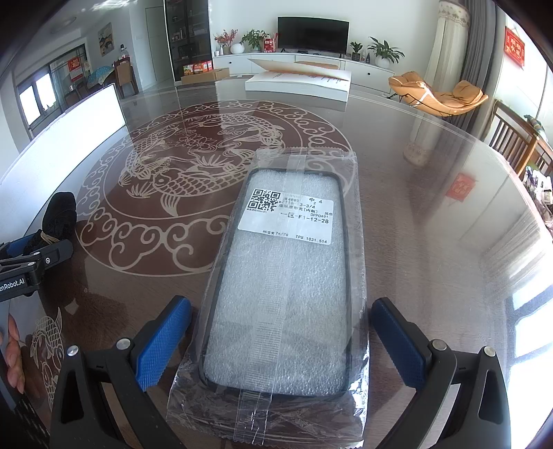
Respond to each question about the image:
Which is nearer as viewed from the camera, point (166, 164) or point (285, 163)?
point (285, 163)

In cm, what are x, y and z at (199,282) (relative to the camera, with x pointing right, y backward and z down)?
(-5.4, -13.4, 3.1)

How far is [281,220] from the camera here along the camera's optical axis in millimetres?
129

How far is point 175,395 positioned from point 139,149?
31.5 centimetres

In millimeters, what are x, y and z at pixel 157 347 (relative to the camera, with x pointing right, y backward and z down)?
(-51, -69, 47)

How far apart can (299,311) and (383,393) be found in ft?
0.252

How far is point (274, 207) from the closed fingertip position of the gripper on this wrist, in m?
0.056

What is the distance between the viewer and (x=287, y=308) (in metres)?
0.098

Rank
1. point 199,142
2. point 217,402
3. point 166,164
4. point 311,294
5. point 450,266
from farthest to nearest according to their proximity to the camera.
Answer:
1. point 199,142
2. point 166,164
3. point 450,266
4. point 311,294
5. point 217,402

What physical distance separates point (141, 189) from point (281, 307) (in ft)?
0.648

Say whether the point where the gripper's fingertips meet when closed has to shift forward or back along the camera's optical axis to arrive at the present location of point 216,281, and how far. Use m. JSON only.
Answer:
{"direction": "back", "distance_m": 0.021}

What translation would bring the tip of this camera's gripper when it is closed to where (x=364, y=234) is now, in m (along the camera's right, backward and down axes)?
(0.065, -0.027, -0.038)

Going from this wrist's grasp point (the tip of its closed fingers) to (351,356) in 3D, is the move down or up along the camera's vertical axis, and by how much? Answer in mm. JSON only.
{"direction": "down", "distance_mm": 19}

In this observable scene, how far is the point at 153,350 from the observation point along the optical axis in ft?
0.217

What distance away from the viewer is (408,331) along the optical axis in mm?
72

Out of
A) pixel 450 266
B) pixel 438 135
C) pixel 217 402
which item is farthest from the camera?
pixel 438 135

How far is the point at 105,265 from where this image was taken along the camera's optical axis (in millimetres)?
138

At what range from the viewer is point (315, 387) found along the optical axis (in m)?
0.075

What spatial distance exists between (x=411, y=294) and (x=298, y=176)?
12.1 centimetres

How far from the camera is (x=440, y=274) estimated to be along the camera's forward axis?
13.3 cm

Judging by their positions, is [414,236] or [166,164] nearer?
[414,236]

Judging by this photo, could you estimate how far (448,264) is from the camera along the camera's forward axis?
137 mm

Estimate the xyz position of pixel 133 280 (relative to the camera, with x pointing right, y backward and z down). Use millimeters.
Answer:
(-111, -132, 34)

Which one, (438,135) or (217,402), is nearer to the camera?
(217,402)

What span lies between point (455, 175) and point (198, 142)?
35.7cm

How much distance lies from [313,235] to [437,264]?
114mm

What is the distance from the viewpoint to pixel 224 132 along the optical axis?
0.257 metres
